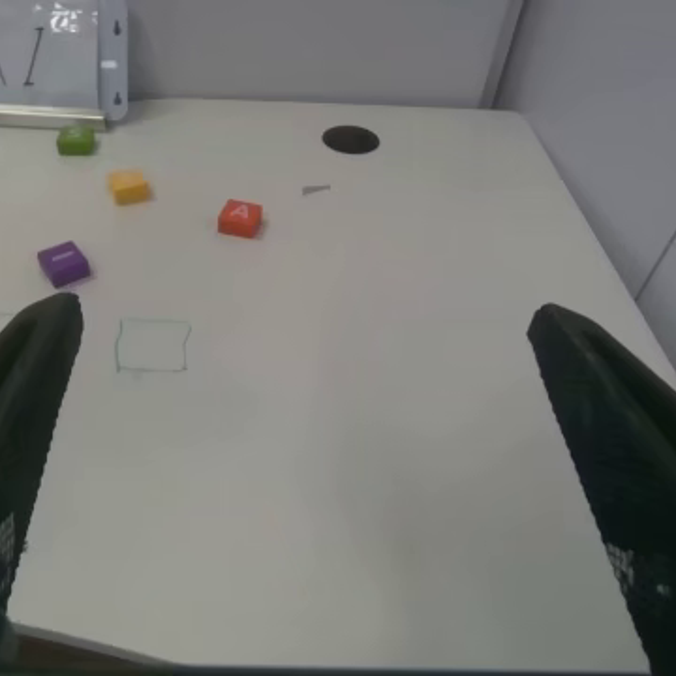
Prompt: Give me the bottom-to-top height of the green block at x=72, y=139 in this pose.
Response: I'd say 0.018 m.

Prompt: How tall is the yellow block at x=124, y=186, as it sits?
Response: It stands 0.016 m high.

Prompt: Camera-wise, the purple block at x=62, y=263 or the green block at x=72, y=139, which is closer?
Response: That would be the purple block.

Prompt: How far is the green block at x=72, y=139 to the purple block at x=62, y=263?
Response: Roughly 0.188 m in a straight line.

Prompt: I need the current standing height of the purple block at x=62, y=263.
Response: It's 0.016 m tall.

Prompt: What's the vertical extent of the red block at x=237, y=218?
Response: Its top is 0.015 m up.

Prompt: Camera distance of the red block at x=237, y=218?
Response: Depth: 0.502 m.

